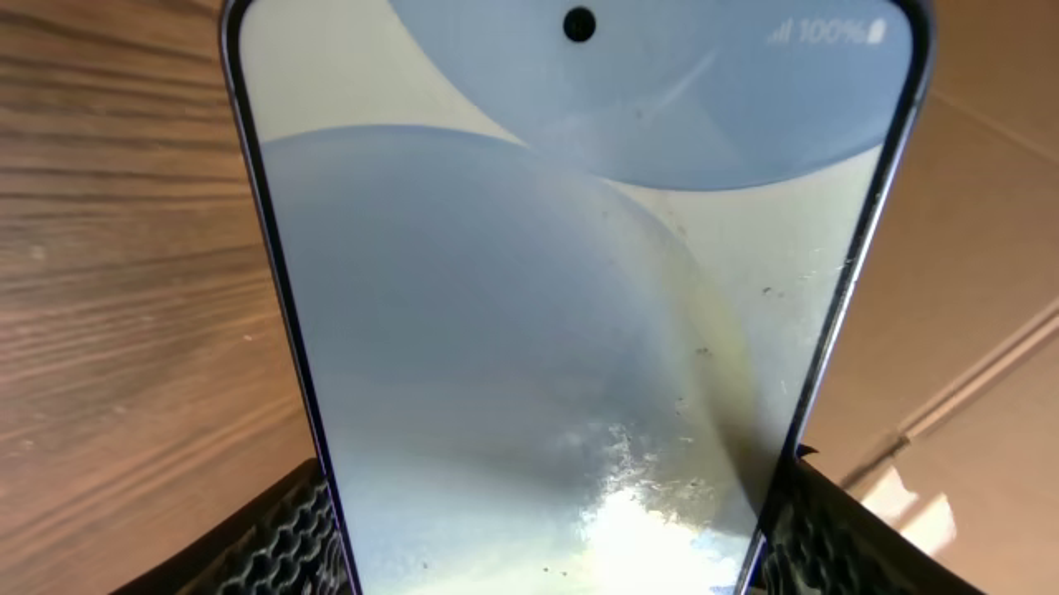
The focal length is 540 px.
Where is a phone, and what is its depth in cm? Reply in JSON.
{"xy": [571, 179], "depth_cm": 6.7}
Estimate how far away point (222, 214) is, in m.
0.149
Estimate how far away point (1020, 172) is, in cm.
66.4
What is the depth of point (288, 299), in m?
0.075
